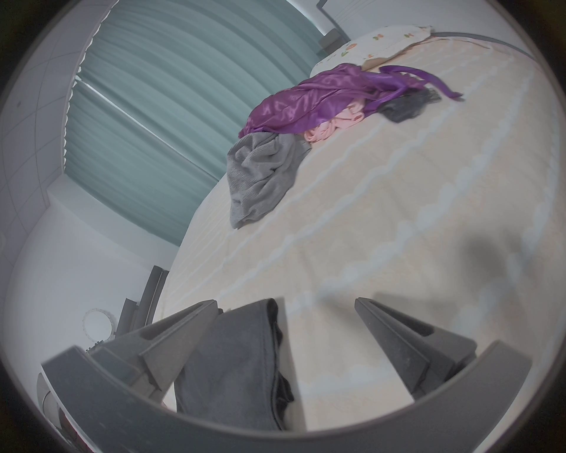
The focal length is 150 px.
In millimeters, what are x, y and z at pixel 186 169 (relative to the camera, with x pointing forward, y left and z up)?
(1420, 1039, 616)

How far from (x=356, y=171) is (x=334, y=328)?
0.578 feet

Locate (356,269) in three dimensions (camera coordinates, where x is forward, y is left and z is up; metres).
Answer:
(0.121, -0.063, -0.036)

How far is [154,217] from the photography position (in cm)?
182.1

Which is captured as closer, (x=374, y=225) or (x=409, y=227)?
(x=409, y=227)

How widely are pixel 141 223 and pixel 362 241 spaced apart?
2.87 m

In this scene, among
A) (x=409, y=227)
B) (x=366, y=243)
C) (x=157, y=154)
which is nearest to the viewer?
(x=409, y=227)

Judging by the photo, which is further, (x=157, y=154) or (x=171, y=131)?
(x=157, y=154)

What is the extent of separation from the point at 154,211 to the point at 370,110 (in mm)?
2495

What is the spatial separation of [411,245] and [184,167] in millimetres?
1850

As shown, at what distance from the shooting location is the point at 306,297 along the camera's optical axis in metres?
0.14

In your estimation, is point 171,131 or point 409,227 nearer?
point 409,227

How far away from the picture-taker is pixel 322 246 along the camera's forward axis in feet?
0.52

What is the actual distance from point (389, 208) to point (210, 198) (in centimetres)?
111.4

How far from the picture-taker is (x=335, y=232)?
0.16 metres

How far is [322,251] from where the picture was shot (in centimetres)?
15.6

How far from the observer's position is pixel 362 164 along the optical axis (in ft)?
0.57

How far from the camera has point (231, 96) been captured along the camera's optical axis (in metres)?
1.01

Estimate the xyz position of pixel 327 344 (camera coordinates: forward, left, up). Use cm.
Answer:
(10.3, -3.7, -9.6)

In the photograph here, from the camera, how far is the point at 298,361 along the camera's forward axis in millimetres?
109

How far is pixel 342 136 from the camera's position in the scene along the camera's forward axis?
0.24 m

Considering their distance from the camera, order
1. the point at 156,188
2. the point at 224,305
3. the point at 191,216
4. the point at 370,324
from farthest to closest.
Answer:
the point at 191,216, the point at 156,188, the point at 224,305, the point at 370,324

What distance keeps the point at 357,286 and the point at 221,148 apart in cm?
160.2
